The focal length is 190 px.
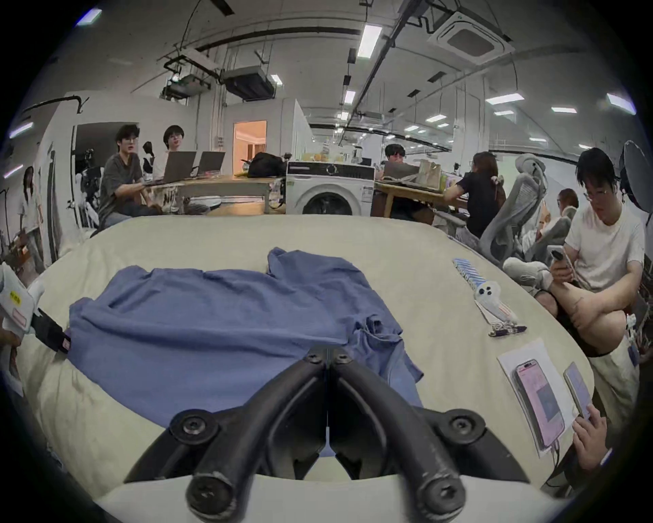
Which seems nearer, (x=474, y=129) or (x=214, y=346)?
(x=214, y=346)

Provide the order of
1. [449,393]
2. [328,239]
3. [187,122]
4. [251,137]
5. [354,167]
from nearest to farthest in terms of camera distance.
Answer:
[449,393], [328,239], [354,167], [187,122], [251,137]

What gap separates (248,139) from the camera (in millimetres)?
5183

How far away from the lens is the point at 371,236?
699 millimetres

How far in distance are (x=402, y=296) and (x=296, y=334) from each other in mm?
240

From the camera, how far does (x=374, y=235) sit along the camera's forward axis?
0.710 meters

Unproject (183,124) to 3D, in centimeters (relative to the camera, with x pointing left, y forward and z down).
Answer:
(408.3, 355.6, -391.3)

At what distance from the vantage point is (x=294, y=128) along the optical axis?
5124mm

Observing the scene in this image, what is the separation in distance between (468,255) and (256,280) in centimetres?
72.8

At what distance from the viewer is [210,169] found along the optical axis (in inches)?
50.50

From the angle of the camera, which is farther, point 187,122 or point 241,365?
point 187,122

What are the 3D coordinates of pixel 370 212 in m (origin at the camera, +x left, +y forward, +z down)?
(-0.308, 1.299, -0.345)

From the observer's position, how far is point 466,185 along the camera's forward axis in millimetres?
989

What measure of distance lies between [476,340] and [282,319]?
333 mm

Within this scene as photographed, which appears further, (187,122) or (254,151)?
(254,151)

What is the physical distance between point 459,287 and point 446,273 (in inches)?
2.93

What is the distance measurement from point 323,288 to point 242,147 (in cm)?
680.1

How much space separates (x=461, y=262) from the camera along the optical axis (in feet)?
1.747

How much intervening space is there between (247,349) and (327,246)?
0.413 m

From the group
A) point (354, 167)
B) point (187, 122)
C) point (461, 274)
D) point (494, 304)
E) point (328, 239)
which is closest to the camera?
point (494, 304)

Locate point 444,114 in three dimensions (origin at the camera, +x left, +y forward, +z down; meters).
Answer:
(-4.250, 4.778, -5.317)

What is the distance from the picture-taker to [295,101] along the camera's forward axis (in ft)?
14.961

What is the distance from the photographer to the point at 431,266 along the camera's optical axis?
19.91 inches
